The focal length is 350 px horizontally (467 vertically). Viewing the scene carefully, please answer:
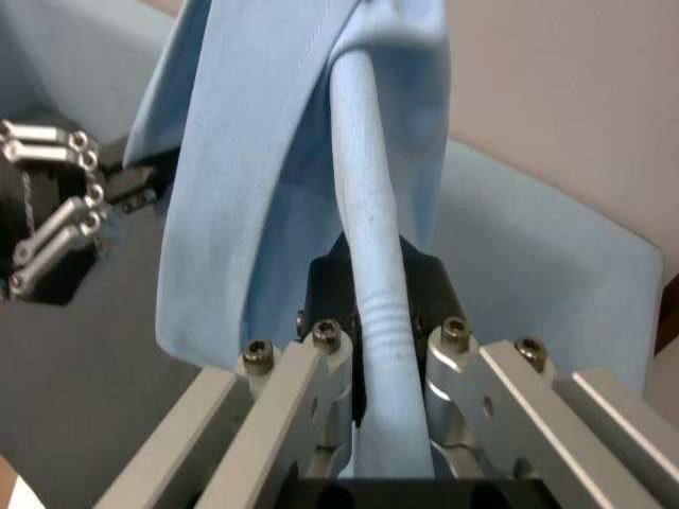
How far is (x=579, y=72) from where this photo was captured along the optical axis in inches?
18.66

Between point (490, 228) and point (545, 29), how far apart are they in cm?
24.6

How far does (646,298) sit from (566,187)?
0.186 m

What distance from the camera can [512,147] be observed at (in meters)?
0.558

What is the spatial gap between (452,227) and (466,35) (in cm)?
24.6

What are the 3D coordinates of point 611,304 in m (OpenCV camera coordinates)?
(0.447, 0.058, 0.552)

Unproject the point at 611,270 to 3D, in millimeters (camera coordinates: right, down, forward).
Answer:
(447, 17, 552)

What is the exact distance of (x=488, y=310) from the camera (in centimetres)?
65.6

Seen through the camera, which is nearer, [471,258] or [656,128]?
[656,128]

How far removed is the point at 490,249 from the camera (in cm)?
62.1

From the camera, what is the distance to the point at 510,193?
1.927ft

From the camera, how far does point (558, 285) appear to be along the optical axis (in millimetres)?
581

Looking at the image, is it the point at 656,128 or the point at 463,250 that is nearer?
the point at 656,128

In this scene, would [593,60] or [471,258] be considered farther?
[471,258]

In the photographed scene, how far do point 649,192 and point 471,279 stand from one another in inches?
10.81

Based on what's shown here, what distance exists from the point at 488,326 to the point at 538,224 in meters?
0.171

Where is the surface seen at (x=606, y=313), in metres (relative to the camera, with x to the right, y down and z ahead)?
(0.438, 0.069, 0.552)

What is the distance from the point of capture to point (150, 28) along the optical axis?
0.831 meters

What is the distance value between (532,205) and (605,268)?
136 mm

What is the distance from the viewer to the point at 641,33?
0.428m

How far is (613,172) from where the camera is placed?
1.647 ft
